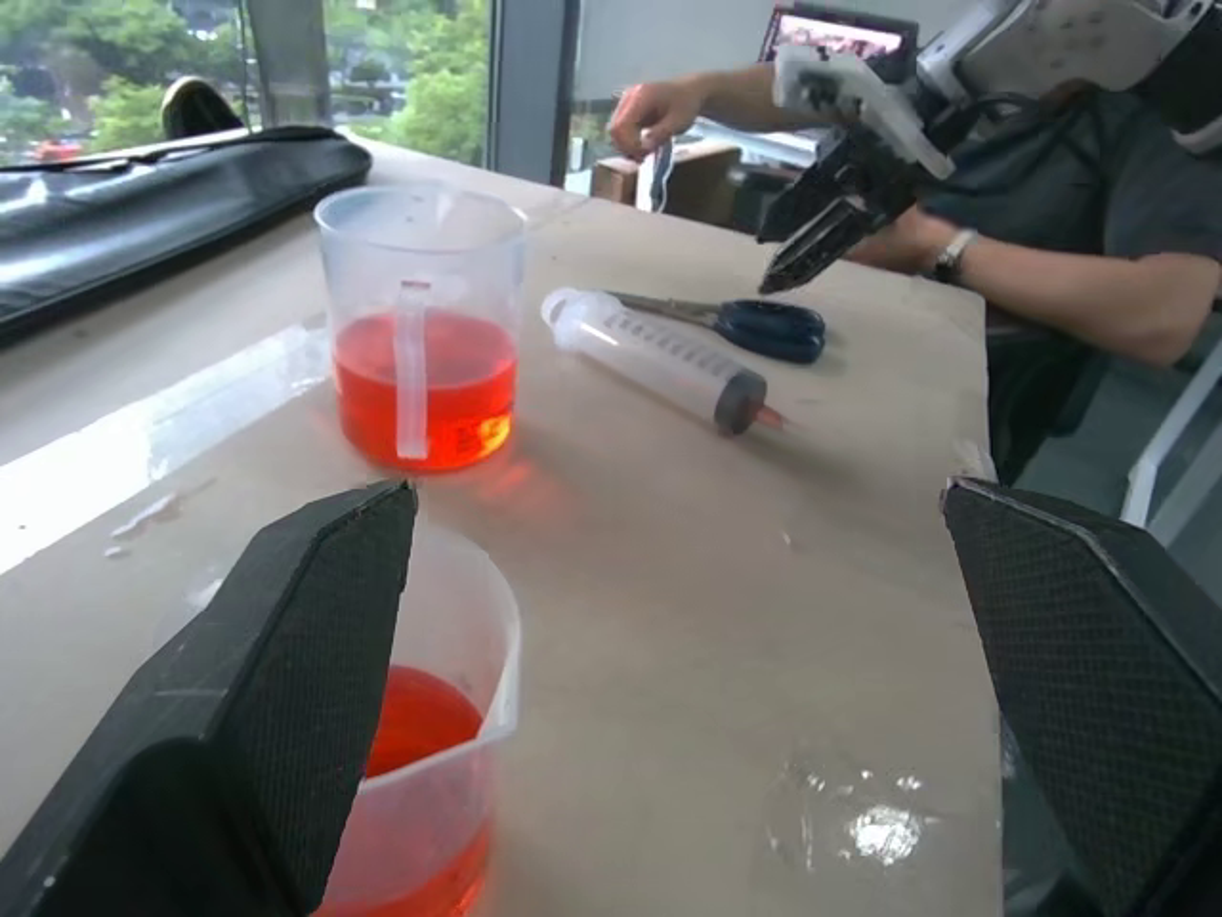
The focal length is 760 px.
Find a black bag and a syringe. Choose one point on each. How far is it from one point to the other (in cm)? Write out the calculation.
Black bag: pixel (100, 228), depth ≈ 44.4 cm
Syringe: pixel (634, 344), depth ≈ 42.4 cm
Difference in the image plane ≈ 32.6 cm
Depth difference = 44.4 - 42.4 = 2.0 cm
Distance = √(difference in the image plane² + depth difference²) = √(32.6² + 2.0²) = 32.7 cm
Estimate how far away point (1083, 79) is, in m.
0.346
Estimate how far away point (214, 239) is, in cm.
51.1
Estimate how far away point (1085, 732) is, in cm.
7.1
